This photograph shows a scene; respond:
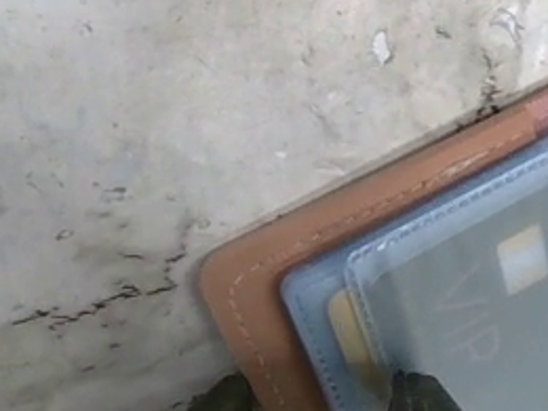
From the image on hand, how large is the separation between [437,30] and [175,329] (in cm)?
6.0

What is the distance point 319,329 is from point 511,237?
36mm

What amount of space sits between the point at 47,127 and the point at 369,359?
64 mm

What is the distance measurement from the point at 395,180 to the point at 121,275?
0.044m

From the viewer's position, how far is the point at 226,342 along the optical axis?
0.144 metres

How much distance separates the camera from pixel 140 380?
0.468ft

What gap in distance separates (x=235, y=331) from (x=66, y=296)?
0.087 feet

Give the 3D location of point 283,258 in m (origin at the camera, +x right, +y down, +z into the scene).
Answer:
(0.002, 0.008, 0.141)

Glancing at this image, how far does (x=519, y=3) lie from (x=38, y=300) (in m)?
0.083

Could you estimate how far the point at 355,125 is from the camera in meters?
0.137

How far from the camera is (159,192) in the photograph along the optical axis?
0.430ft

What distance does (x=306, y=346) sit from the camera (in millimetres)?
146

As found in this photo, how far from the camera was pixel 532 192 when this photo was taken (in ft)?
0.488

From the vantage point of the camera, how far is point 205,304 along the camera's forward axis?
0.141 metres

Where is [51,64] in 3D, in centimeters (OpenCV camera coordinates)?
(-2.7, -1.7, 11.9)

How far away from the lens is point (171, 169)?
0.428ft

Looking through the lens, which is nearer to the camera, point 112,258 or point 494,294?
point 112,258

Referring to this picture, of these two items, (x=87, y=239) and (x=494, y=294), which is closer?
(x=87, y=239)

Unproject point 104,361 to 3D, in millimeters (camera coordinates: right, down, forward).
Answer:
(-25, 24, 139)

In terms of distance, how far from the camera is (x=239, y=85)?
12.9cm
